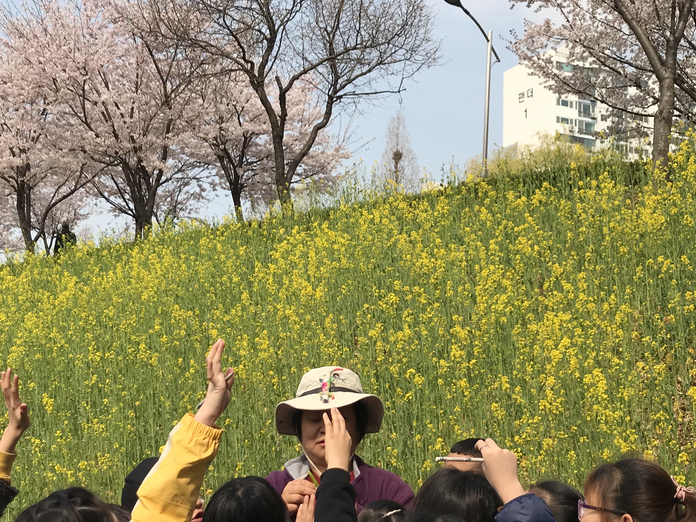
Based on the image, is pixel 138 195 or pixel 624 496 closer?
pixel 624 496

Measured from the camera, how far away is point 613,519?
215 centimetres

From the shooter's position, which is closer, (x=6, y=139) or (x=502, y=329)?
(x=502, y=329)

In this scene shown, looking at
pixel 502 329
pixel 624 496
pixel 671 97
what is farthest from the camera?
pixel 671 97

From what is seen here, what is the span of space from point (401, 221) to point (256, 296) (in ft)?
7.10

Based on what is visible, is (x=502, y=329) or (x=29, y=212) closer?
(x=502, y=329)

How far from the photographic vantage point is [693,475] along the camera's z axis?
170 inches

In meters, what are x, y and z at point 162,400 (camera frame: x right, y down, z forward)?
(-1.57, 1.19, 7.59)

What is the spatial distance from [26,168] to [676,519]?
965 inches

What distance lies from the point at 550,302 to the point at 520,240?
4.85ft

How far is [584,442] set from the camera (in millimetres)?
4645

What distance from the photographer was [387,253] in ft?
30.0

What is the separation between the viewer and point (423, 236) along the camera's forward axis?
9345 millimetres

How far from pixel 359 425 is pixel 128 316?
7027 mm

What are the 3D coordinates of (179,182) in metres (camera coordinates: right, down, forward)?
(-5.26, -2.45, 28.30)

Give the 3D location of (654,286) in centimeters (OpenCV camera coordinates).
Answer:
(229, 19, 638)

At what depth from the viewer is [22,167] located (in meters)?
24.5

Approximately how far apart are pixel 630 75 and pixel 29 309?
12554mm

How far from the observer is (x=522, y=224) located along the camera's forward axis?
865cm

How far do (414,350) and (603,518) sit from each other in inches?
175

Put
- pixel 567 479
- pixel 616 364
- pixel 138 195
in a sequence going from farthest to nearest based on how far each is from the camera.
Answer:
pixel 138 195 → pixel 616 364 → pixel 567 479

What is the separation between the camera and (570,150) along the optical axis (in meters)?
13.5

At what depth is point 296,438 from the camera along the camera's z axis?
6.38 m
